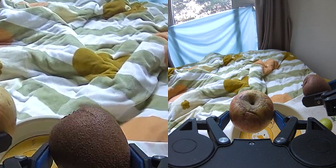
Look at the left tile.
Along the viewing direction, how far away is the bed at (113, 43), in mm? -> That's 781 mm.
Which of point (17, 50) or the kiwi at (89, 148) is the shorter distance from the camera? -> That's the kiwi at (89, 148).
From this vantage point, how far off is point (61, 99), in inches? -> I'd say 23.7 in.
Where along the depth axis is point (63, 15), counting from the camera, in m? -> The camera is 0.903 m from point (63, 15).
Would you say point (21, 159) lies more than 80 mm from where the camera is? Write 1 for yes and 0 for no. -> 1
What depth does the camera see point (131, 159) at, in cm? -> 11.1 cm from the camera.
